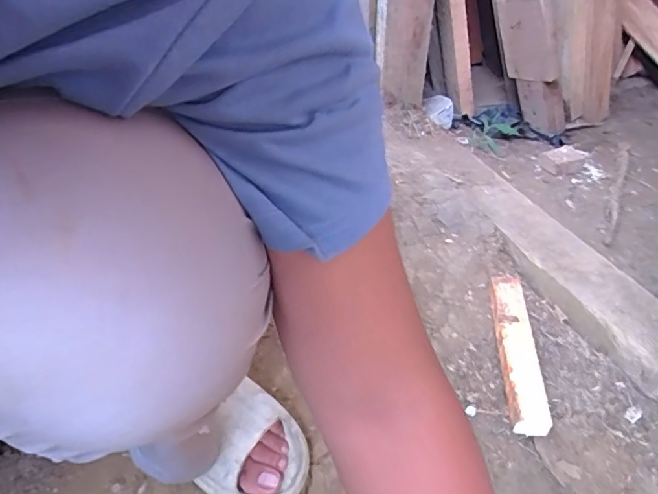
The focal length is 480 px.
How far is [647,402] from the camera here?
2.056 ft

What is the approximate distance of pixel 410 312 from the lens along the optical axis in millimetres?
311

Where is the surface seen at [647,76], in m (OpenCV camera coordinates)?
(1.274, -0.683, 1.809)

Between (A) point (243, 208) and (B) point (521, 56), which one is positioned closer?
(A) point (243, 208)

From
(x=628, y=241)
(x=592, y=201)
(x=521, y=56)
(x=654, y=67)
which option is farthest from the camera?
(x=654, y=67)

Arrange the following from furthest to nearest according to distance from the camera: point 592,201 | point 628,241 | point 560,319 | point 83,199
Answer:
1. point 592,201
2. point 628,241
3. point 560,319
4. point 83,199

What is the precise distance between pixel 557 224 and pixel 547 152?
43.3 centimetres

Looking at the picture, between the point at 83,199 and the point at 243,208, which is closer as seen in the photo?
the point at 83,199

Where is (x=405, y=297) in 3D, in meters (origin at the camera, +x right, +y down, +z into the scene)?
(0.051, 0.033, 0.310)

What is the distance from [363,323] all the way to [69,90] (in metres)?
0.211

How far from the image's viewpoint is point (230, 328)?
8.36 inches

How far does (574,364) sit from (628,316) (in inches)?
4.26

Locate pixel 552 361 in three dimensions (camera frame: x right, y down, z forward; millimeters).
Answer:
(342, 175, 705)

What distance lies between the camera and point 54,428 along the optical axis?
18.2 cm

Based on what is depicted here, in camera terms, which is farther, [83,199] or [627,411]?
[627,411]

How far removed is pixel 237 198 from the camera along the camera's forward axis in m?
0.216

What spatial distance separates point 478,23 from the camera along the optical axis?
1739 millimetres

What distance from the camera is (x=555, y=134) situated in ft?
4.401

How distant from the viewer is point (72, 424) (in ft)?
0.594

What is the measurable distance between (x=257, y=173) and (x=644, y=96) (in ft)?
6.724

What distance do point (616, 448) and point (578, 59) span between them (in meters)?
1.227

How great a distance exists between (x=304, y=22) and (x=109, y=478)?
1.844 feet

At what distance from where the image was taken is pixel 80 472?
56.4 cm
